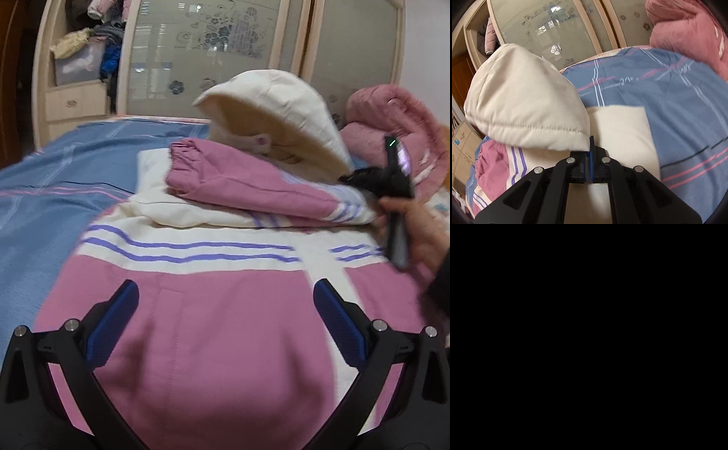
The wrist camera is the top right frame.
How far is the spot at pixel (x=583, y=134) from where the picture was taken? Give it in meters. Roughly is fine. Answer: 0.10
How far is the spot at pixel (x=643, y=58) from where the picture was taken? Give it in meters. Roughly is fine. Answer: 0.43
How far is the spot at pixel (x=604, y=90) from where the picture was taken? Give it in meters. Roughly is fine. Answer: 0.31
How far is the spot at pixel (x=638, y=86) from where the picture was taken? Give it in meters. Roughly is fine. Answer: 0.27
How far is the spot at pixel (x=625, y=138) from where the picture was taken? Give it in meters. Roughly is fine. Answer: 0.11
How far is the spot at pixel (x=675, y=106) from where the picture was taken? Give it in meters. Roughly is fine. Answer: 0.17
